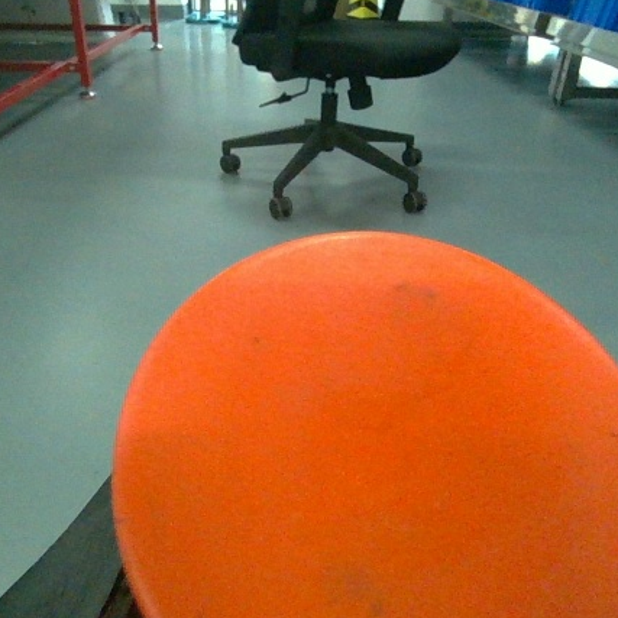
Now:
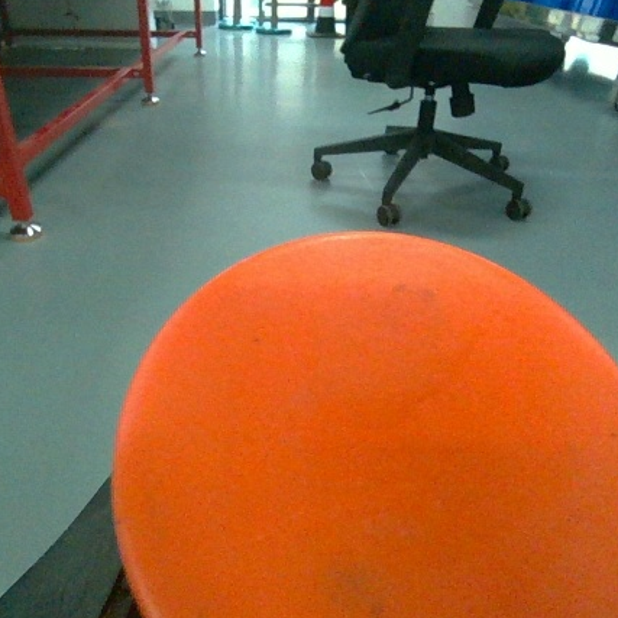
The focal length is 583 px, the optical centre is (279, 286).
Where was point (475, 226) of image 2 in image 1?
[368, 219]
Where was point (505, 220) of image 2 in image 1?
[402, 213]
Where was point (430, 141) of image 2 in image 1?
[331, 133]
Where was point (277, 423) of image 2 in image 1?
moved
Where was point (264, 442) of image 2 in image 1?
moved
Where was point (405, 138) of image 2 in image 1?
[305, 131]
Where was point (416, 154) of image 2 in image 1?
[315, 146]
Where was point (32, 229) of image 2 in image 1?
out of view
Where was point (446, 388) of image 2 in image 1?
moved
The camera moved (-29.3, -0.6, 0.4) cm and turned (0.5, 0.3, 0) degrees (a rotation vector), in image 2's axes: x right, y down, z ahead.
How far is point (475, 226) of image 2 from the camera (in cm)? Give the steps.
Match in image 1: (368, 219)
Lens distortion: small
Corrected for the turn = (368, 219) rotated by (-0.5, -0.3, 0) degrees = (365, 224)
Disparity in x = 365 - 475 = -110 px
Pixels from centre = 365 - 279 = 86 px
Depth = (focal length * move right - pixels from centre * move ahead) / disparity = (583 * (-29.3) - 86 * 0.4) / (-110) = (-17081.9 - 34.4) / (-110) = -17116.3 / (-110) = 155.6 cm
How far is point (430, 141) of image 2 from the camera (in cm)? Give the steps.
Match in image 1: (331, 133)
Lens distortion: small
Corrected for the turn = (331, 133) rotated by (-0.5, -0.3, 0) degrees = (328, 138)
Disparity in x = 328 - 430 = -102 px
Pixels from centre = 328 - 279 = 49 px
Depth = (focal length * move right - pixels from centre * move ahead) / disparity = (583 * (-29.3) - 49 * 0.4) / (-102) = (-17081.9 - 19.6) / (-102) = -17101.5 / (-102) = 167.7 cm
